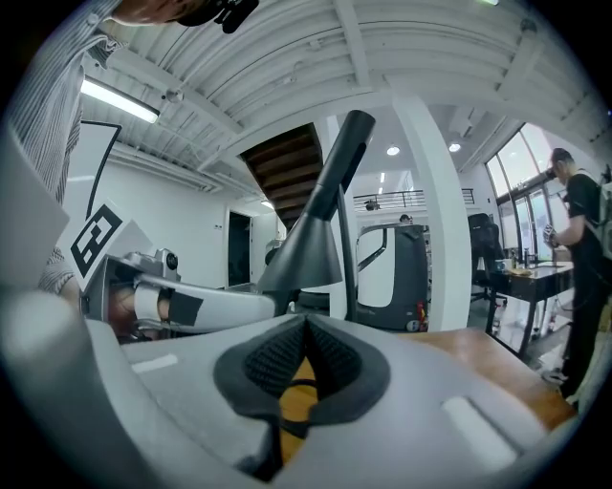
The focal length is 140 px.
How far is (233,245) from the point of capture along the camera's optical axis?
11.504ft

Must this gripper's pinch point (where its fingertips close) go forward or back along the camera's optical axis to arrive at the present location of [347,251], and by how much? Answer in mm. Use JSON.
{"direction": "forward", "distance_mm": 63}

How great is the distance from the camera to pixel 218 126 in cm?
138.7

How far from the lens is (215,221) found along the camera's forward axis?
299.5cm

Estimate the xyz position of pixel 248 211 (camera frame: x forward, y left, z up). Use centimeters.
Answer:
(382.5, 163.3, 90.2)

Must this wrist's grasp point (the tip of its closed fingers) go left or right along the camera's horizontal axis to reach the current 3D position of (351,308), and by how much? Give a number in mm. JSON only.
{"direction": "right", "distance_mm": 60}

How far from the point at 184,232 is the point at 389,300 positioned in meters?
3.493

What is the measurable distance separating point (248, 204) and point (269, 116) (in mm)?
2740

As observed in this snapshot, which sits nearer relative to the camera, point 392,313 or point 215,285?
point 392,313

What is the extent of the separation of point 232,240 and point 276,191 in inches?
72.75

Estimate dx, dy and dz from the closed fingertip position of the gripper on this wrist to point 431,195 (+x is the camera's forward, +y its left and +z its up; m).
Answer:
(0.707, -0.900, 0.400)

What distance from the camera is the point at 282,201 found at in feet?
8.961

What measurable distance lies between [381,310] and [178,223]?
11.560ft

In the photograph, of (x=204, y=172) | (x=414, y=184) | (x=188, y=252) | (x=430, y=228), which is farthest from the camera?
(x=414, y=184)

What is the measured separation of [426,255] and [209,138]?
10.392ft

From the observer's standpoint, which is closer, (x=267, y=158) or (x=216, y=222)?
(x=267, y=158)

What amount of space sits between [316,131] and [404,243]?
184.6 cm

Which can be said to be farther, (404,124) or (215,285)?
(215,285)

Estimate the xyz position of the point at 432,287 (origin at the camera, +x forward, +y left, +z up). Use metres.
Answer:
(0.862, -0.950, -0.327)

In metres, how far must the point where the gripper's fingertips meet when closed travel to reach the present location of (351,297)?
0.082

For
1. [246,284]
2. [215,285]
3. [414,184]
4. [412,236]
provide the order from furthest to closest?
1. [414,184]
2. [246,284]
3. [215,285]
4. [412,236]

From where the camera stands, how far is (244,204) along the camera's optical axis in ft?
12.166

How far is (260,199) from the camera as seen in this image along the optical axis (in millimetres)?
3498

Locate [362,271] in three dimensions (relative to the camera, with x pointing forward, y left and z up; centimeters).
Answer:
(141.9, -57.9, -28.9)

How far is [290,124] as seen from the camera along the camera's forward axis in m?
1.439

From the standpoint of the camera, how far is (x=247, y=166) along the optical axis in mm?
2162

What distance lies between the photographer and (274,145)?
1.867 metres
